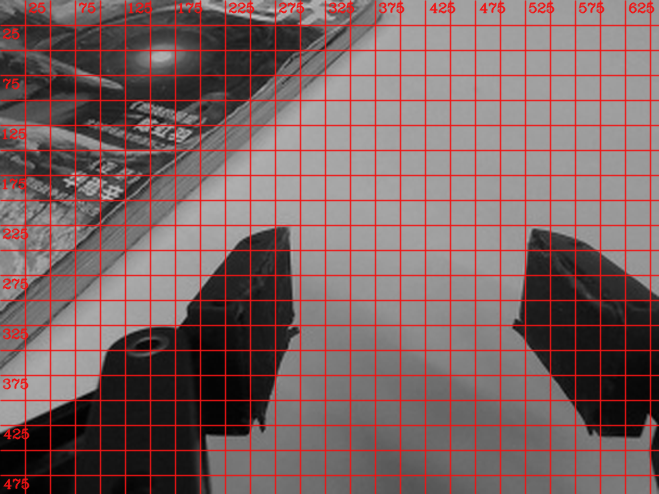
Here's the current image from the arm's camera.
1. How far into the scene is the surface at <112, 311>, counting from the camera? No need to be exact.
Close to 5 inches.
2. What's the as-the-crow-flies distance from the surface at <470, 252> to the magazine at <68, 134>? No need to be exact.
Approximately 6 inches.
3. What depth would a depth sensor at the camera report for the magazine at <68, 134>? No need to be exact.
7 inches or so.
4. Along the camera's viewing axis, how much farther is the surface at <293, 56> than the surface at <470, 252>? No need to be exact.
Just about 2 inches.
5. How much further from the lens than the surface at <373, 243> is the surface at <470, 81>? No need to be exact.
Roughly 2 inches farther from the camera.
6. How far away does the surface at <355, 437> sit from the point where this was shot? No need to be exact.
Around 4 inches.
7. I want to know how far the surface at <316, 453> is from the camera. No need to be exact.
The surface at <316, 453> sits about 4 inches away.
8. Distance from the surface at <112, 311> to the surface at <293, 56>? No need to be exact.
Roughly 5 inches.
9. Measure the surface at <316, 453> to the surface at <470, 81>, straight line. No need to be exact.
Just about 7 inches.
